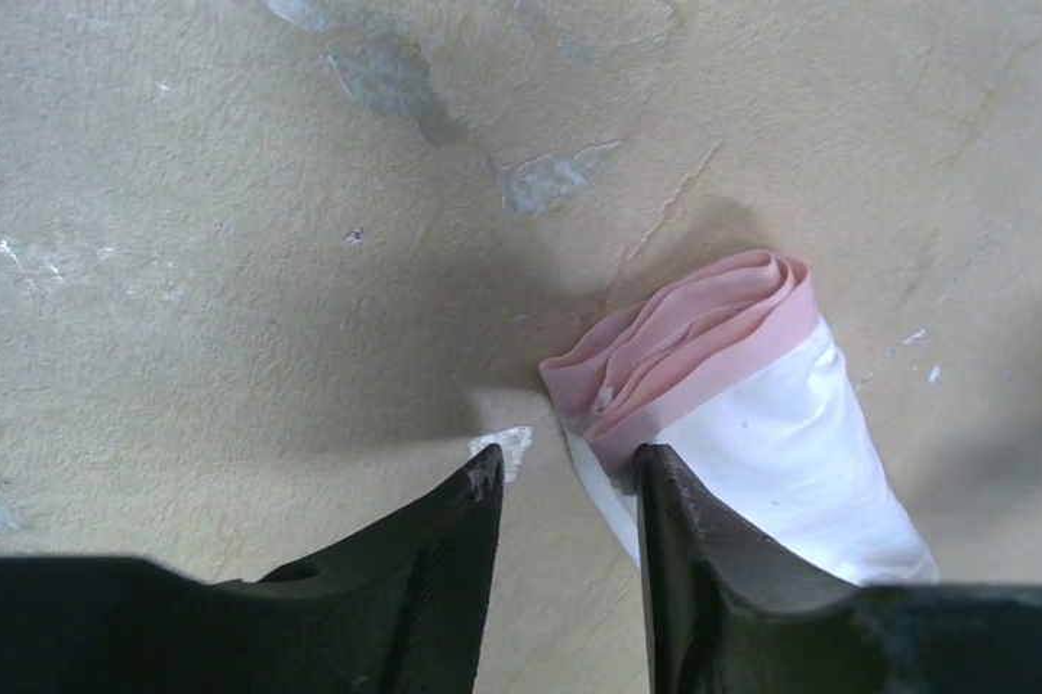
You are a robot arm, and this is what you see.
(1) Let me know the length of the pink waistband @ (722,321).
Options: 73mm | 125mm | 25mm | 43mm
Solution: 73mm
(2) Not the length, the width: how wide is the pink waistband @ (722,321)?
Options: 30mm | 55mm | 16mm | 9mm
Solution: 30mm
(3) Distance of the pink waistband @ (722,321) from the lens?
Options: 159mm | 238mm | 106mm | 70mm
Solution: 159mm
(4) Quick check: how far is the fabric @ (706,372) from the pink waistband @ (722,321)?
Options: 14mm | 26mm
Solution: 14mm
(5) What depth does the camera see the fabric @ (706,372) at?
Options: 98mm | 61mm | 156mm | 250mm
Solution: 156mm
